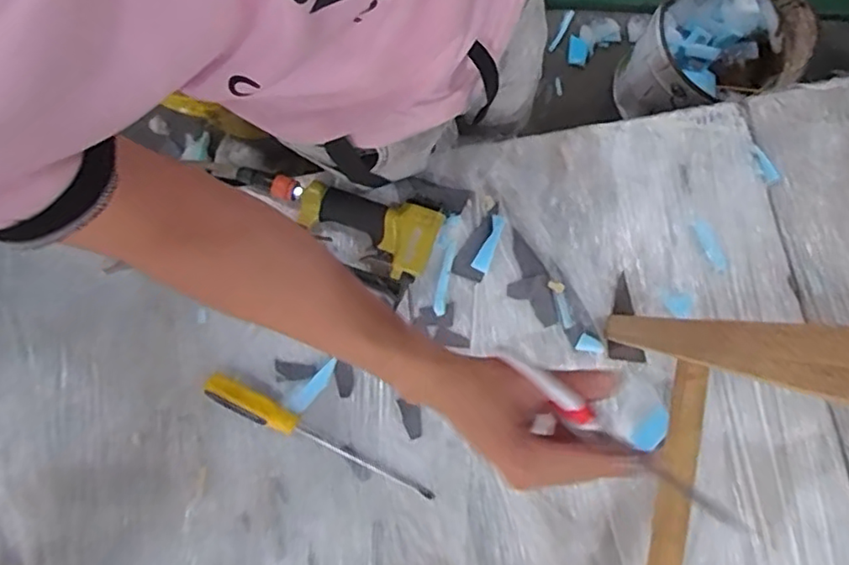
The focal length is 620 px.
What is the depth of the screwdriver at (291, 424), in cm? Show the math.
Edges: (205, 380), (434, 495)
Actual size across the line of sight ≈ 29.2 cm
Size in the image = √((434 - 205)² + (495 - 380)²) = 256 px
Distance = focal length · actual size / size in the image = 620 · 29.2 / 256 = 70.7 cm
